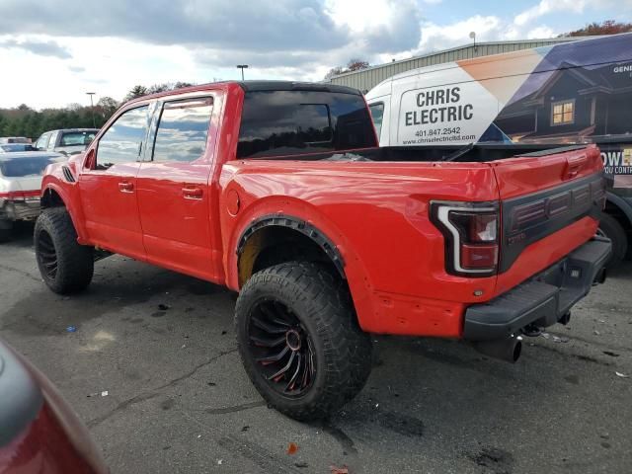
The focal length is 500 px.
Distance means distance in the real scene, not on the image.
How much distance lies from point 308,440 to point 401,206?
4.54 feet

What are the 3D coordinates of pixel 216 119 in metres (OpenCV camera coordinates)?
(-0.66, -0.78, 3.33)

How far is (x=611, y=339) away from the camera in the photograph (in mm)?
3807

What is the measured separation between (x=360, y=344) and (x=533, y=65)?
13.9 ft

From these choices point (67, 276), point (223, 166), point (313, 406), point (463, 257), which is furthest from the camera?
point (67, 276)

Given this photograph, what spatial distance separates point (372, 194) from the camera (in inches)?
91.9

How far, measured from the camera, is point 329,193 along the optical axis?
99.0 inches

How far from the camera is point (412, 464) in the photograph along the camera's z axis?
2479mm

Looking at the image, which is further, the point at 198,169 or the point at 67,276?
the point at 67,276

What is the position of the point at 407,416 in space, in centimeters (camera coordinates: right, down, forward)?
(53, 104, 290)

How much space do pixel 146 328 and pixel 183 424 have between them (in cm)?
164

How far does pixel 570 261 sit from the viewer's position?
292 centimetres

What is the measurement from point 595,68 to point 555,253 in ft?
10.1

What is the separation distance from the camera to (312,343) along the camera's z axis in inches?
103

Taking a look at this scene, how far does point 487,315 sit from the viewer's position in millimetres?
2143

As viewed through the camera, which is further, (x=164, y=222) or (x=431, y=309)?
(x=164, y=222)

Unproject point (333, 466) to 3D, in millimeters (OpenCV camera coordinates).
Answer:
(86, 1145, 2484)

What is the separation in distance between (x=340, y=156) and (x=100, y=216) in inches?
88.7

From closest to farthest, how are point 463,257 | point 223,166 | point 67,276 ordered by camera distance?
point 463,257 → point 223,166 → point 67,276

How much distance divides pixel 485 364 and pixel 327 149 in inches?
79.9

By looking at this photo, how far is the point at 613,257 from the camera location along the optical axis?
5242mm

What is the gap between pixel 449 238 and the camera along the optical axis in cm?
213

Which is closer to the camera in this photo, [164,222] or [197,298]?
[164,222]
